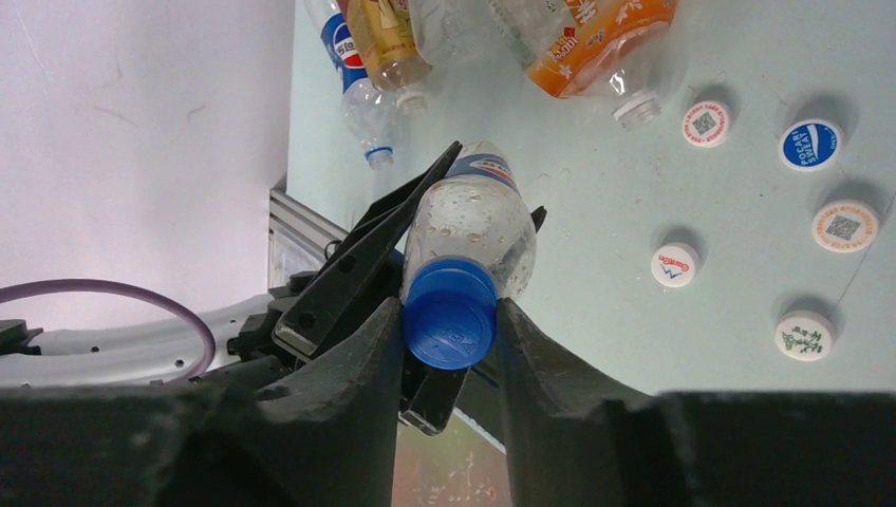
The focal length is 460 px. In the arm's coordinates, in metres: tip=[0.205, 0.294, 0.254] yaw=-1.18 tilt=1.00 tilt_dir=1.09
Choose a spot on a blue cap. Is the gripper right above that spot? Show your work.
Blue cap: pixel (449, 312)
Spot straight below the gripper: (449, 308)
Gap right in the picture: about 0.009 m
Gap up in the picture: about 0.003 m
Picture right, in the arm's axes = (cos(yaw), sin(yaw)) = (cos(-1.18), sin(-1.18)) = (0.381, -0.925)
Picture up, in the arm's axes = (-sin(yaw), cos(yaw)) = (0.925, 0.381)
Move = gap right * picture right + gap up * picture up = 0.009 * (0.381, -0.925) + 0.003 * (0.925, 0.381) = (0.006, -0.007) m
Goal = tip + move = (0.205, 0.294) + (0.006, -0.007) = (0.211, 0.287) m
Distance to move = sqrt(0.006^2 + (-0.007)^2) = 0.009 m
Lined up (within 0.02 m)? 0.009 < 0.02, so yes
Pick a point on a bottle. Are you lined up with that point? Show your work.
Bottle: pixel (471, 217)
Spot straight below the gripper: (449, 308)
Gap right in the picture: about -0.014 m (as if seen from straight overhead; perspective puts the point's pixel right of the landing spot)
Gap up in the picture: about 0.027 m
Picture right, in the arm's axes = (cos(yaw), sin(yaw)) = (cos(-1.18), sin(-1.18)) = (0.381, -0.925)
Picture up, in the arm's axes = (-sin(yaw), cos(yaw)) = (0.925, 0.381)
Move = gap right * picture right + gap up * picture up = -0.014 * (0.381, -0.925) + 0.027 * (0.925, 0.381) = (0.020, 0.023) m
Goal = tip + move = (0.205, 0.294) + (0.020, 0.023) = (0.225, 0.317) m
Distance to move = sqrt(0.020^2 + 0.023^2) = 0.030 m
Lined up (within 0.02 m)? 0.030 >= 0.02, so no
